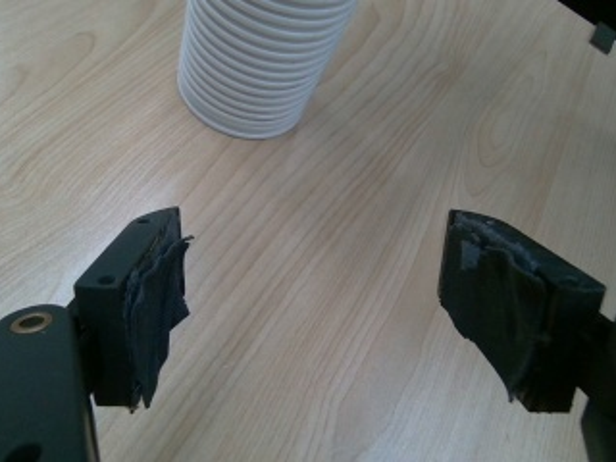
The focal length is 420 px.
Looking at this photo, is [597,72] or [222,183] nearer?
[222,183]

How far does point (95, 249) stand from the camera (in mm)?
166

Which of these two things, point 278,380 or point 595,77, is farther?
point 595,77

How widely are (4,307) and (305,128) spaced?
0.17 m

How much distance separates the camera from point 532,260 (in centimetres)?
8.0

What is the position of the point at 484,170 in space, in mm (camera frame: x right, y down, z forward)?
(110, -38, 274)

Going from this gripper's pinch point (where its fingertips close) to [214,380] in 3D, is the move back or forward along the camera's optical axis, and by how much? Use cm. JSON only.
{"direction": "forward", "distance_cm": 4.8}

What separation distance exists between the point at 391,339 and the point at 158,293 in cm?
13.8

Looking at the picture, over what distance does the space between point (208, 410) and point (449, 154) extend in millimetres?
206

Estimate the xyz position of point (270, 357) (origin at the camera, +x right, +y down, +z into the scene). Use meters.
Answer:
(-0.016, 0.052, 0.172)

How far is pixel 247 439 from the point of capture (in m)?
0.15

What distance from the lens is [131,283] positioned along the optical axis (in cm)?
7.0

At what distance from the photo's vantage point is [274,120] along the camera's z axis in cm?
21.3

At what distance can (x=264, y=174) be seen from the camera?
8.40 inches

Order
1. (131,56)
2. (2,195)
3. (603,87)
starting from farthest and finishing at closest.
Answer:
(603,87) → (131,56) → (2,195)

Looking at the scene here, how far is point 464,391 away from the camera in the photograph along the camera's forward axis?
7.75 inches

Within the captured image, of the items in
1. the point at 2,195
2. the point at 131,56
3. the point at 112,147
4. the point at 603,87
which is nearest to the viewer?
the point at 2,195

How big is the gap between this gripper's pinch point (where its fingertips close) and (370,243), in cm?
10.9

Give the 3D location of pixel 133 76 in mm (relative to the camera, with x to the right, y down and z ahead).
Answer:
(-92, -82, 213)

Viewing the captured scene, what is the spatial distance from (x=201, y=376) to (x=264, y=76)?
0.13 metres

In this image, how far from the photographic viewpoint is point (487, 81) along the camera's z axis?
32.3 cm

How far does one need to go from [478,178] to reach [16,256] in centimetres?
25.1

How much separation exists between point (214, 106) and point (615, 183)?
28.9 centimetres

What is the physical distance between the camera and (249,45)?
171mm

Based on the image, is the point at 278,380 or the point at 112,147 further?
the point at 112,147

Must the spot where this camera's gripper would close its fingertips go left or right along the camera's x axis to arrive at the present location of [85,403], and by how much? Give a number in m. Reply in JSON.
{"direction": "left", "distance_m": 0.029}

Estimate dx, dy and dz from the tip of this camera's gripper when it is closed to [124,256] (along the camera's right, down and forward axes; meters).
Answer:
(-0.034, 0.003, -0.037)
